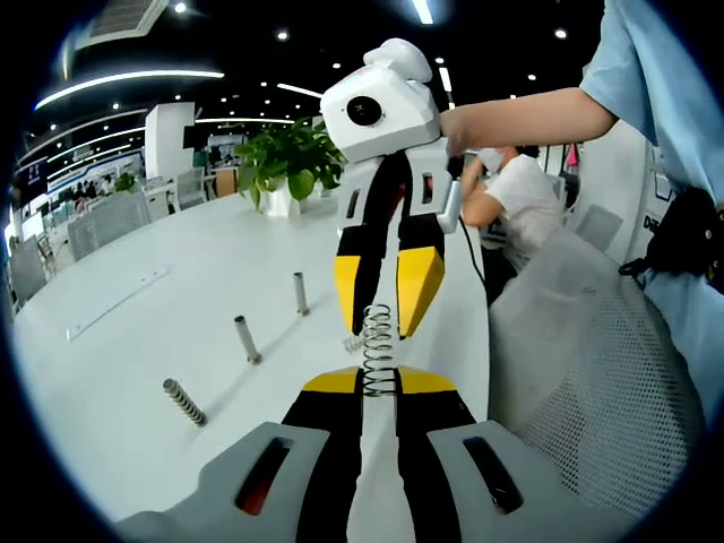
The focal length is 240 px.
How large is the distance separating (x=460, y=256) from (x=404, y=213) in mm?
388

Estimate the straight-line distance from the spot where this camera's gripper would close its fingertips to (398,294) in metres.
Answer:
0.045

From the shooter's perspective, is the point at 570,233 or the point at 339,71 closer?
the point at 570,233

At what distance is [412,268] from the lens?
0.126 meters

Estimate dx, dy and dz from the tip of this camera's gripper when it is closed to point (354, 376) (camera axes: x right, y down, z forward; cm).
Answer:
(-1.1, -1.0, -2.1)

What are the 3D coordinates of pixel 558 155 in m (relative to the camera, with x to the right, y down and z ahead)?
(3.399, -1.980, 3.048)

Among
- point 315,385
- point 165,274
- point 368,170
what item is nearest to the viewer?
point 315,385

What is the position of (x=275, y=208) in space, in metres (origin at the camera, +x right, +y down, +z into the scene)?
(-0.298, -0.171, 0.686)

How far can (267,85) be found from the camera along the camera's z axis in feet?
12.814

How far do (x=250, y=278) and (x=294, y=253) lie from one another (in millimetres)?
116

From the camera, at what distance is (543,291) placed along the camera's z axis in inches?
9.01

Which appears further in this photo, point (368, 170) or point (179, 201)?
point (179, 201)

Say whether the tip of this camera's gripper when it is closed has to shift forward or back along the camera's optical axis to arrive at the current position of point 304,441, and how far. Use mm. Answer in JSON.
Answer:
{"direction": "back", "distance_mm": 65}

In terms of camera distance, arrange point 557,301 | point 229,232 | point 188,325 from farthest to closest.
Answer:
point 229,232
point 188,325
point 557,301

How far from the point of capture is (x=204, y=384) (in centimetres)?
17.7

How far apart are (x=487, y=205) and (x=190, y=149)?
416.8 centimetres

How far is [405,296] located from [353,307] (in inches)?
1.25

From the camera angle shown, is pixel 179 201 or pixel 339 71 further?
pixel 339 71

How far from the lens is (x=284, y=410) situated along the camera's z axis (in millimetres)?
174

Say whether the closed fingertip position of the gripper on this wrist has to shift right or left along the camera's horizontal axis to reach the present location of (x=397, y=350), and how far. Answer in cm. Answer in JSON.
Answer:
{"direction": "right", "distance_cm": 2.5}

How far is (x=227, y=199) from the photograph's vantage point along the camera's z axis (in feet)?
3.208

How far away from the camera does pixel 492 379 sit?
0.232m

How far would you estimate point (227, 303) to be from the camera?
30.1cm

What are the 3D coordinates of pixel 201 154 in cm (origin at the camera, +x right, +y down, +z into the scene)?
(-269.3, -173.9, 280.0)

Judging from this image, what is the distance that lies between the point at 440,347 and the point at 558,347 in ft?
0.441

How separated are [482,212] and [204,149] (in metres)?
4.081

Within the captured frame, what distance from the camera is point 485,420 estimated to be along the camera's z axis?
165mm
